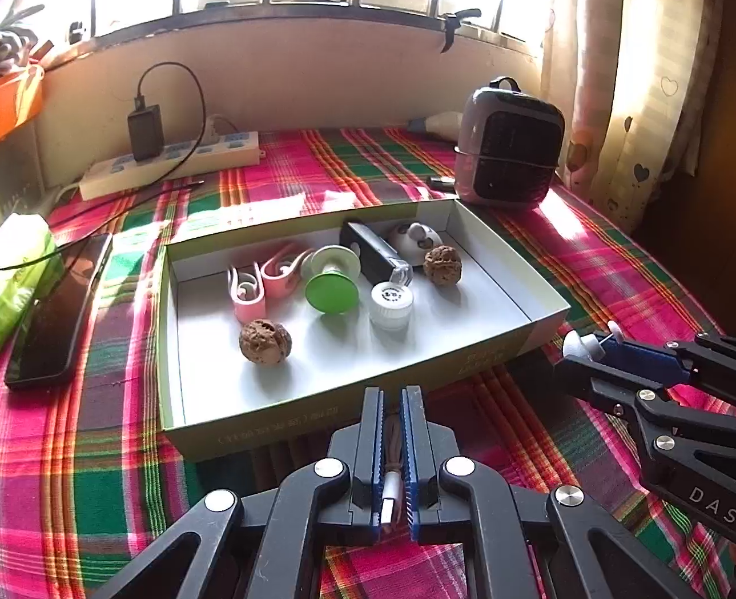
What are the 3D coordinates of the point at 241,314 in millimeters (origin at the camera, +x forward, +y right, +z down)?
(210, -79, 9)

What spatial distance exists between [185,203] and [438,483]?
0.361 m

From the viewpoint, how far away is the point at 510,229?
13.33 inches

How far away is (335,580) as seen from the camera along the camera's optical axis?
0.380 feet

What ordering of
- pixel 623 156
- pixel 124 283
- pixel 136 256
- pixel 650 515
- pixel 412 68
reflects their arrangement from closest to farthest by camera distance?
pixel 650 515 < pixel 124 283 < pixel 136 256 < pixel 412 68 < pixel 623 156

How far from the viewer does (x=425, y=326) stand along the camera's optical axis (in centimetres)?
22.8

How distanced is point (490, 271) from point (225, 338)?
20.4cm

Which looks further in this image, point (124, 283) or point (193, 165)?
point (193, 165)

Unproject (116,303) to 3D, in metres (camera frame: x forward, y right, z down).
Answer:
(0.219, -0.193, 0.002)

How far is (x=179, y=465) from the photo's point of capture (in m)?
0.146

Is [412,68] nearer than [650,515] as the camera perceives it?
No

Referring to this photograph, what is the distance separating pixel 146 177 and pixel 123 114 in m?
0.160

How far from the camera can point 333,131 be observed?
1.730 ft

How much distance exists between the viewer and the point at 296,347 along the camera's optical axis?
0.680 ft

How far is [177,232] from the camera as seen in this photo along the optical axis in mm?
287

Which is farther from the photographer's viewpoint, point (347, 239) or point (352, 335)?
point (347, 239)

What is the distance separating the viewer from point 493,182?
13.33 inches

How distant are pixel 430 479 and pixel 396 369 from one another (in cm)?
8.4

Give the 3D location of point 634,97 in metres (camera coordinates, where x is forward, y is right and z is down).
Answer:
(0.572, 0.642, -0.507)

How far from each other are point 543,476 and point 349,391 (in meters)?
0.116

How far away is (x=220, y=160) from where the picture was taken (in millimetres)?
384

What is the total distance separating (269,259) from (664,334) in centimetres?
36.0

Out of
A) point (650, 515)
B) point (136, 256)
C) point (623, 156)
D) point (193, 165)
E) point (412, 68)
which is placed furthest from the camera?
point (623, 156)
